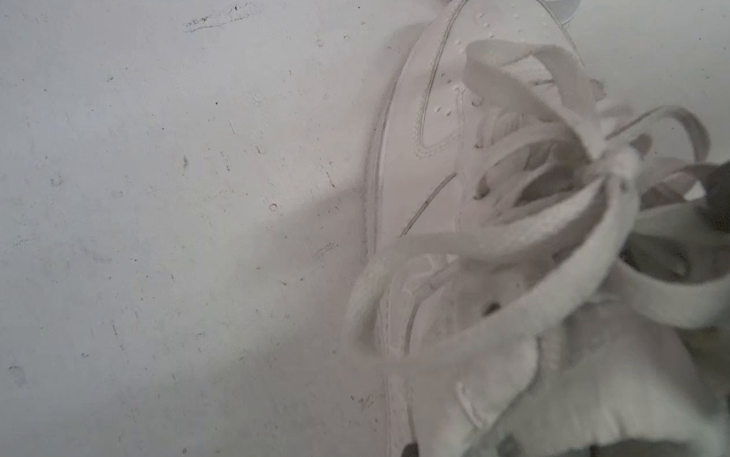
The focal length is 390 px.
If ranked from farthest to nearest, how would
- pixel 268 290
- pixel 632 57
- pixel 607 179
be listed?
pixel 632 57 > pixel 268 290 > pixel 607 179

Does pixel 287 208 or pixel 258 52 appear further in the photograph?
pixel 258 52

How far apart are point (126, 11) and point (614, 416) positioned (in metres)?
0.271

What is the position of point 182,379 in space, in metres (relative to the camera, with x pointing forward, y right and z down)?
(0.165, -0.073, 0.057)

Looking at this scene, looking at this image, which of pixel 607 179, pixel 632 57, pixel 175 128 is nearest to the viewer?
pixel 607 179

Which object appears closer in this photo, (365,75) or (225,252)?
(225,252)

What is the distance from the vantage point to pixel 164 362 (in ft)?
0.547

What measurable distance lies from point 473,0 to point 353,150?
8.8 centimetres

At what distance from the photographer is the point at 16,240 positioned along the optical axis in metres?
0.182

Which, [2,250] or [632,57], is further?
[632,57]

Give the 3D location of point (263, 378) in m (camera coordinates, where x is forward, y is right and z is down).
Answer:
(0.165, -0.041, 0.059)

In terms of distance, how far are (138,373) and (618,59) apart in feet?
0.996

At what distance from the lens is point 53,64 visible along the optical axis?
0.211 meters

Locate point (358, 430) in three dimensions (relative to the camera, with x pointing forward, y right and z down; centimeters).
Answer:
(16.0, -0.2, 7.8)

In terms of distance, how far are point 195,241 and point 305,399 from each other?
0.082 meters

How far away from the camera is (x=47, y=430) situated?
0.159 m

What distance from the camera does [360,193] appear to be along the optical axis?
19.2 centimetres

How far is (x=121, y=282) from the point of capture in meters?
0.177

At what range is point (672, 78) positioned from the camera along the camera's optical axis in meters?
0.230

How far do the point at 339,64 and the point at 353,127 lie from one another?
1.50 inches

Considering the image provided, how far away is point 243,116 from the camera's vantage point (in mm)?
204

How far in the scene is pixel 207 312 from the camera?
173 millimetres

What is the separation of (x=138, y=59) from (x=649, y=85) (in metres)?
0.296
